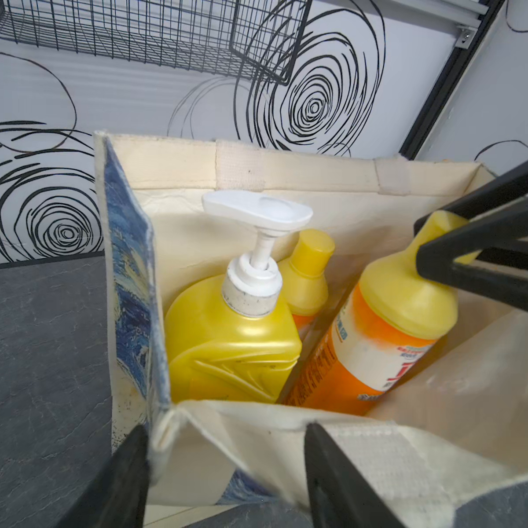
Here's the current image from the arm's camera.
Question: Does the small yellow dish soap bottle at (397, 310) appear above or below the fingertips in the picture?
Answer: The small yellow dish soap bottle at (397, 310) appears above the fingertips in the picture.

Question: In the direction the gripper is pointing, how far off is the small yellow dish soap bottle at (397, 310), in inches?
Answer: 2.7 in from the fingertips.

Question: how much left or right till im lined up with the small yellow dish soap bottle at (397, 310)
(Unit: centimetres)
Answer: 9.1 cm to the right, approximately.

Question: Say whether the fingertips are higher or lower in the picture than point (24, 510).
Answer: In the picture, the fingertips appear higher than point (24, 510).

